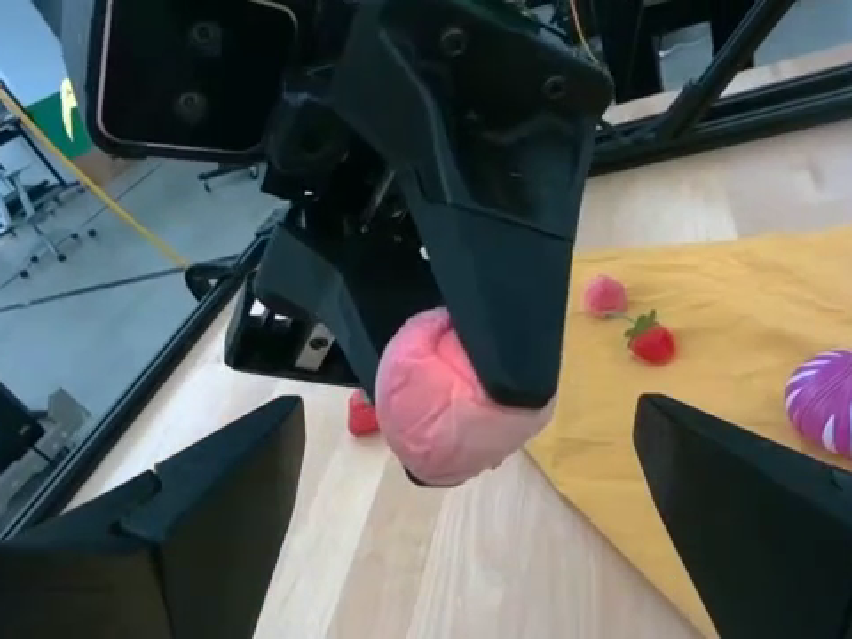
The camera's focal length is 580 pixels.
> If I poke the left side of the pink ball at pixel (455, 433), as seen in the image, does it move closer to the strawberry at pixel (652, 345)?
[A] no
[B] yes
B
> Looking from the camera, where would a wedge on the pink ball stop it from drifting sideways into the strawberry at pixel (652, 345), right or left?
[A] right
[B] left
A
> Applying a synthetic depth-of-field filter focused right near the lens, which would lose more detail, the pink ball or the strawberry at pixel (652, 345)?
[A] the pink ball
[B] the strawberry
B
